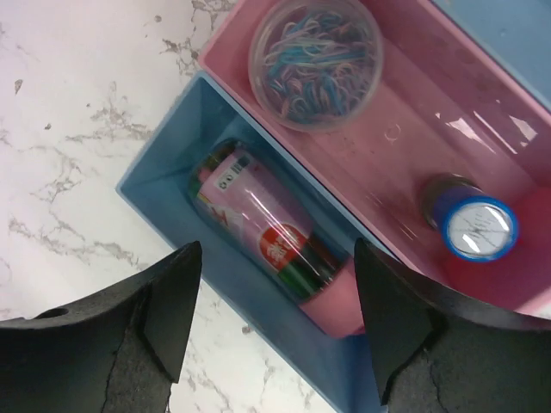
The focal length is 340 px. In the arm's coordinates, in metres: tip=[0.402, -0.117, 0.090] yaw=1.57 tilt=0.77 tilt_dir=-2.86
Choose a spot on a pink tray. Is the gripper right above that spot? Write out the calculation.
Pink tray: pixel (446, 112)
Where the gripper would land: (288, 238)
Error right in the image ~ 0.078 m
Error up in the image ~ 0.064 m
Image right, in the arm's axes = (cos(yaw), sin(yaw)) = (cos(1.57), sin(1.57)) = (0.001, 1.000)
Image up, in the arm's axes = (-sin(yaw), cos(yaw)) = (-1.000, 0.001)
Move = error right * image right + error up * image up = 0.078 * (0.001, 1.000) + 0.064 * (-1.000, 0.001) = (-0.064, 0.078) m
Target = tip + move = (0.402, -0.117) + (-0.064, 0.078) = (0.338, -0.039) m
Length of the move = sqrt((-0.064)**2 + 0.078**2) = 0.101 m
Lined up (within 0.02 m)? 0.101 >= 0.02, so no
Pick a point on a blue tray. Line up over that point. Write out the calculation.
Blue tray: pixel (205, 116)
Where the gripper would land: (288, 238)
Error right in the image ~ -0.044 m
Error up in the image ~ 0.061 m
Image right, in the arm's axes = (cos(yaw), sin(yaw)) = (cos(1.57), sin(1.57)) = (0.001, 1.000)
Image up, in the arm's axes = (-sin(yaw), cos(yaw)) = (-1.000, 0.001)
Move = error right * image right + error up * image up = -0.044 * (0.001, 1.000) + 0.061 * (-1.000, 0.001) = (-0.061, -0.044) m
Target = tip + move = (0.402, -0.117) + (-0.061, -0.044) = (0.341, -0.161) m
Length of the move = sqrt((-0.061)**2 + (-0.044)**2) = 0.075 m
Lined up already (within 0.02 m)? 0.075 >= 0.02, so no
